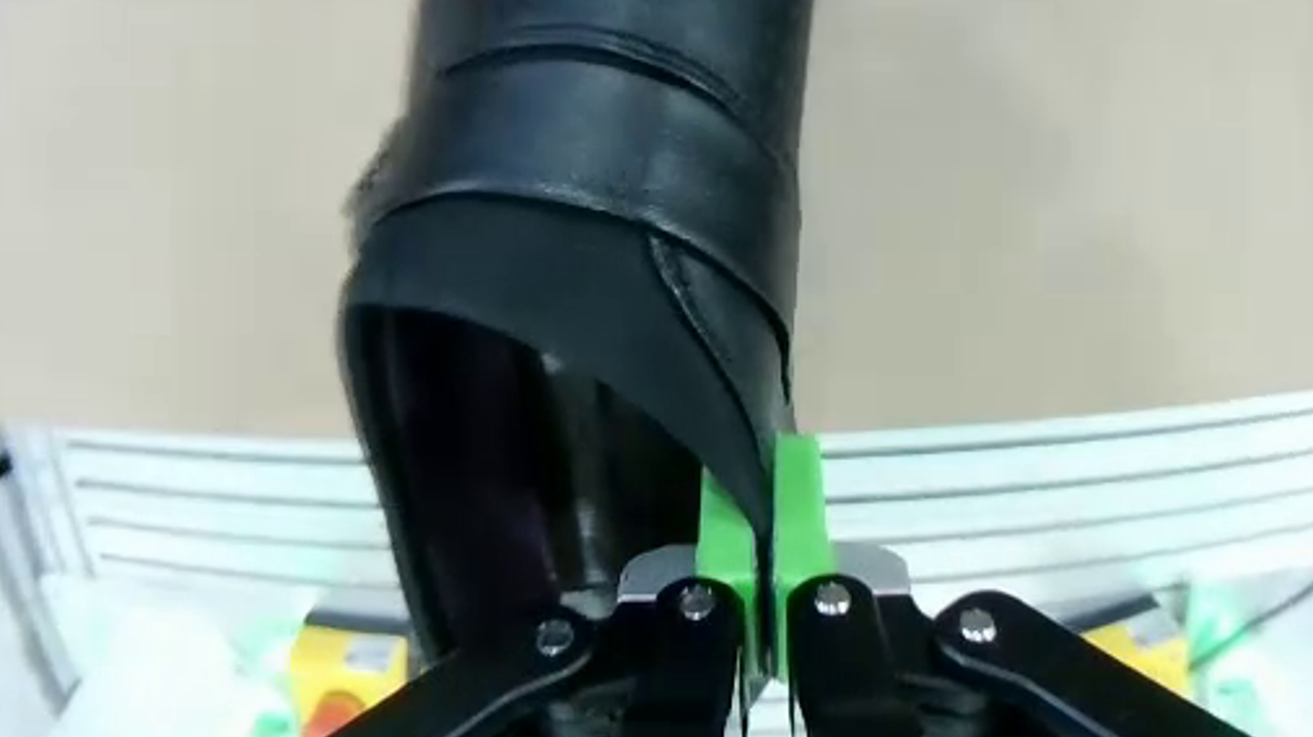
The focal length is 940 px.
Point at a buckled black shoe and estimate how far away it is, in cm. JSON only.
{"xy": [572, 294], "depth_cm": 11.2}
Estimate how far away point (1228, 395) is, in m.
0.383
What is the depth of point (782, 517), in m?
0.122
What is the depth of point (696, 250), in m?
0.119
